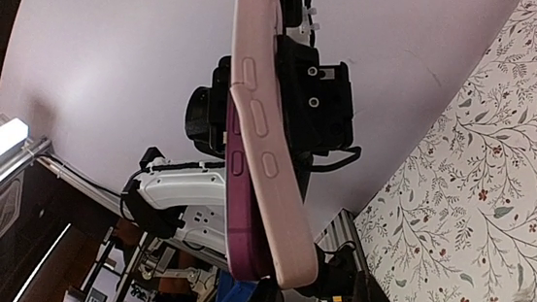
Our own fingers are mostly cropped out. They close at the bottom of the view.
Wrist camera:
To be level with the pink phone case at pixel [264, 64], the gripper must still advance 3.9 centimeters.
To face the purple phone head-on, the hand should translate 2.3 centimeters to the left and 3.0 centimeters up.
The camera is separated from the purple phone by 8.7 centimeters.
